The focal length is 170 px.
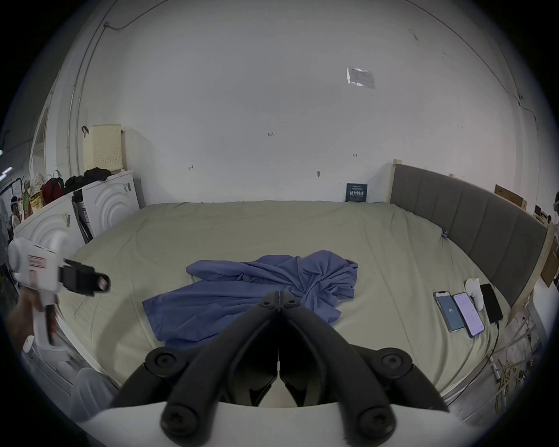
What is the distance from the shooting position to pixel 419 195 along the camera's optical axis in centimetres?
75.1

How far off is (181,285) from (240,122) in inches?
43.10

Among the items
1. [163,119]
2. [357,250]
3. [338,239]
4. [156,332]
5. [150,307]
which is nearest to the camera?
[156,332]

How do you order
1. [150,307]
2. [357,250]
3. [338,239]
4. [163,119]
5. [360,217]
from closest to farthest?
1. [150,307]
2. [357,250]
3. [338,239]
4. [360,217]
5. [163,119]

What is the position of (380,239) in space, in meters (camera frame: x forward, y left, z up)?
(0.604, -0.420, -0.065)

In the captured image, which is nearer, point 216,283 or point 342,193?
point 216,283

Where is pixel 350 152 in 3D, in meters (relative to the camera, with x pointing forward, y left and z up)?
(1.076, -0.517, 0.525)

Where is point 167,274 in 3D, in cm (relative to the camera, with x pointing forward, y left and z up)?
(43.5, 35.8, -16.3)

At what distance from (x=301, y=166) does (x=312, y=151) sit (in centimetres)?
13.2

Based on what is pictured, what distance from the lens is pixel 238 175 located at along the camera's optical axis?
46.45 inches

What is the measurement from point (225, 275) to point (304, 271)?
0.691 ft

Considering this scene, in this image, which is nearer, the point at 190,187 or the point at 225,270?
the point at 225,270

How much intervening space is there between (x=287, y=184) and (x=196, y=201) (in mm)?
769

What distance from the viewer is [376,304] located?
1.114ft

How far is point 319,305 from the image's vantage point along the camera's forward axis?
1.096 feet

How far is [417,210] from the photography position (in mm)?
764

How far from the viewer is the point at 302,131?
40.85 inches

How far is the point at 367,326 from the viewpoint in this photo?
288 mm

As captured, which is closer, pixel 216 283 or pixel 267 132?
pixel 216 283

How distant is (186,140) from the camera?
1070 millimetres

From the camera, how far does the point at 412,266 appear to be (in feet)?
1.435

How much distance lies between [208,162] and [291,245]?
96.7cm

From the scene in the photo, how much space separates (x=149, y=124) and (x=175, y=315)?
159.0 cm
